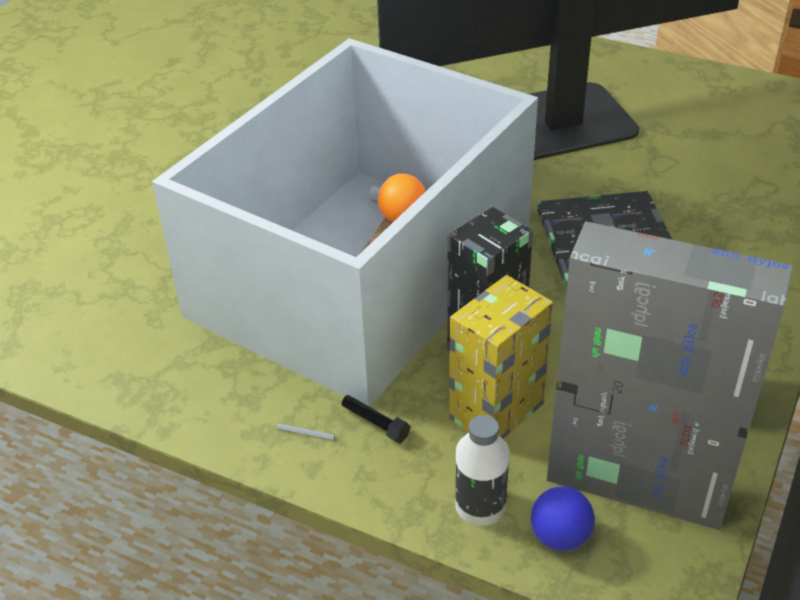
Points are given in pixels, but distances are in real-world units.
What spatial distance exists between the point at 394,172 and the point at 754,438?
65.3 centimetres

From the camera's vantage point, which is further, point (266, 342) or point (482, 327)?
point (266, 342)

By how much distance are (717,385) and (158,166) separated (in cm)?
98.9

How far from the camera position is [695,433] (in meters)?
1.078

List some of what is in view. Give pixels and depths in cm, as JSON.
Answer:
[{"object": "bolt", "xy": [378, 419], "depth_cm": 126.3}, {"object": "box", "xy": [661, 369], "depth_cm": 104.0}]

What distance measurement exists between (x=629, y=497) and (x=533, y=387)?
16.7 cm

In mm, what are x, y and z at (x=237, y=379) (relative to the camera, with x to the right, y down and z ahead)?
(-201, 99, 1342)

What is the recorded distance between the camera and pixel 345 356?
1.265 metres

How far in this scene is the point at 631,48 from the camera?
1.919m

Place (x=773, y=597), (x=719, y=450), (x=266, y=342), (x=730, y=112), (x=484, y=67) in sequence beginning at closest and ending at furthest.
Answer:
(x=719, y=450) → (x=266, y=342) → (x=773, y=597) → (x=730, y=112) → (x=484, y=67)

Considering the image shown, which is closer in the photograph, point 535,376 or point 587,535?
point 587,535

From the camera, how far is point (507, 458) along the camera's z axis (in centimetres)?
112.1

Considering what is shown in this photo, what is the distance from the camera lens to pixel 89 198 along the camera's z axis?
162.9 centimetres

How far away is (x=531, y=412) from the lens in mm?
1283

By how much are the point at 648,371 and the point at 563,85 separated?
735mm

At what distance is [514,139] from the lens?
138.2 cm

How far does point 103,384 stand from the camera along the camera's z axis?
1341 millimetres

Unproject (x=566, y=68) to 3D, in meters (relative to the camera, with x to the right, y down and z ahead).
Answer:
(0.253, -0.352, 1.646)
